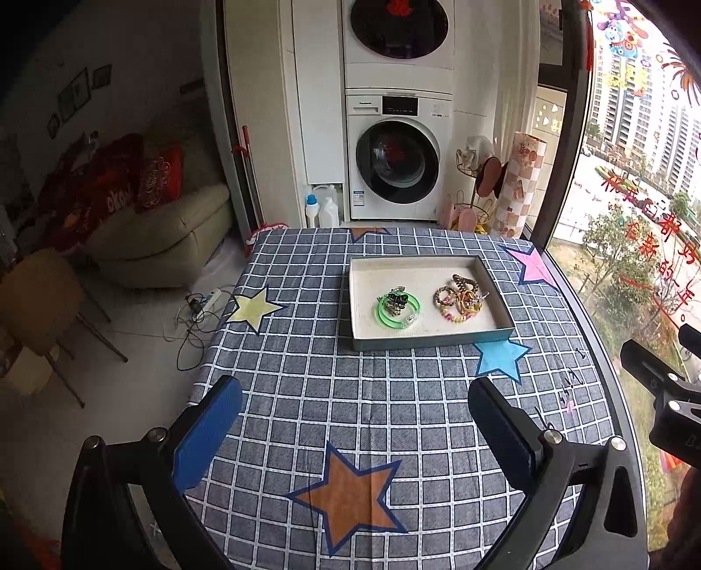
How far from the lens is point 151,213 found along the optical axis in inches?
43.22

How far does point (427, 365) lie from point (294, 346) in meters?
0.23

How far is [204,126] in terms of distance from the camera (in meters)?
1.15

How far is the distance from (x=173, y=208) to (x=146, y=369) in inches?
31.08

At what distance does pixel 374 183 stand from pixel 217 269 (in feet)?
3.52

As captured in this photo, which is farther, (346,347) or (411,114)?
(411,114)

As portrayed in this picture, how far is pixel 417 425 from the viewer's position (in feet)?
1.14

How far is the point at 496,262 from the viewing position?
1.945ft

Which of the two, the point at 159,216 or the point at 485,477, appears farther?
the point at 159,216

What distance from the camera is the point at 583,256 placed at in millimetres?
1045

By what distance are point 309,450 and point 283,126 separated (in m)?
1.26

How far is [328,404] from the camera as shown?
378 mm

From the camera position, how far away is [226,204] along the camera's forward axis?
1.32m

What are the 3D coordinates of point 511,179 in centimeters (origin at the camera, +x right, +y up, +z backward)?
(74.1, 56.1, -101.6)

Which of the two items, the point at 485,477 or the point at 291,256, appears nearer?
the point at 485,477

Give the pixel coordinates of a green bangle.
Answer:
[398,310]

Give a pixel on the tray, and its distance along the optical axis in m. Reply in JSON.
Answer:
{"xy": [432, 341], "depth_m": 0.426}

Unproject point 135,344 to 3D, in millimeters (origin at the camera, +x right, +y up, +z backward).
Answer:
(-1180, -244, -1097)

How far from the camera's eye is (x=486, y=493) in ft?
0.87

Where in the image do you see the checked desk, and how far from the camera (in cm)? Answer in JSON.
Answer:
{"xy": [307, 386], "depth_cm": 40.0}
